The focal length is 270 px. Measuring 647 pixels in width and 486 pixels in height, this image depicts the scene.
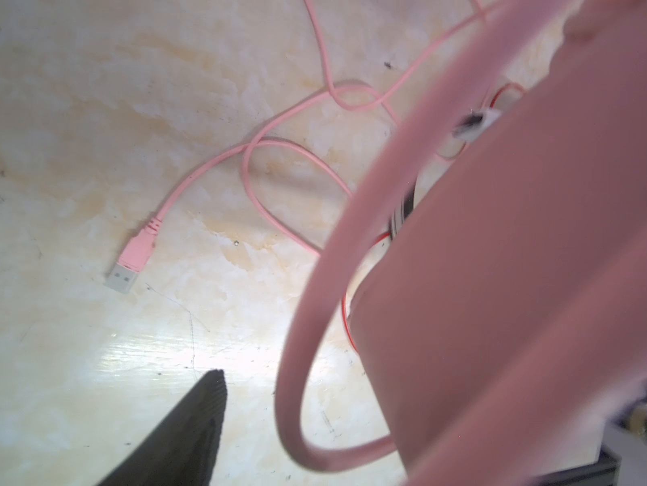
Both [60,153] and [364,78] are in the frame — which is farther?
[364,78]

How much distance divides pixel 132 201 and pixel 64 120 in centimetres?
5.7

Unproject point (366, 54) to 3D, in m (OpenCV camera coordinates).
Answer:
(0.038, -0.160, 0.241)

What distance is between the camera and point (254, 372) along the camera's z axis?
22.7cm

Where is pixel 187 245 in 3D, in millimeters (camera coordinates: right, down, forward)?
(-100, 1, 195)

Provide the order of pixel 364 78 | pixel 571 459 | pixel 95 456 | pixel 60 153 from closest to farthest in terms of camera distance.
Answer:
pixel 60 153 → pixel 95 456 → pixel 364 78 → pixel 571 459

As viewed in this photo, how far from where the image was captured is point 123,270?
0.177 metres

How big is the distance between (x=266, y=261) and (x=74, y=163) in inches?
5.47

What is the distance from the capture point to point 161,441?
6.4 cm

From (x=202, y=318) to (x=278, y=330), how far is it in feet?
0.203

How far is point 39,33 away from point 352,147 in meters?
0.220

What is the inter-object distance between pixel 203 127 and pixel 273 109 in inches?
2.19

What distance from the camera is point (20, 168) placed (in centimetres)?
15.3

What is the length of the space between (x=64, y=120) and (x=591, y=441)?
775mm

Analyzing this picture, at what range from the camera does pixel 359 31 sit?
23.6 centimetres

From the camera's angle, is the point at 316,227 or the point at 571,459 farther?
the point at 571,459

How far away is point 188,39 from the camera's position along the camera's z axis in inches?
7.17

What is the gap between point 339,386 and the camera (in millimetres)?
263

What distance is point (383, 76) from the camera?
0.251 meters

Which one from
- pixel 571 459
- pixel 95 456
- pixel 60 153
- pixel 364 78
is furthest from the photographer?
pixel 571 459

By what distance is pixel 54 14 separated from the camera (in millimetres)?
152

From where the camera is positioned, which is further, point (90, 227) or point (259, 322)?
point (259, 322)

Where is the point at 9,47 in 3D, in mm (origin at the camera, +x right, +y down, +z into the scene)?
(-182, -105, 145)
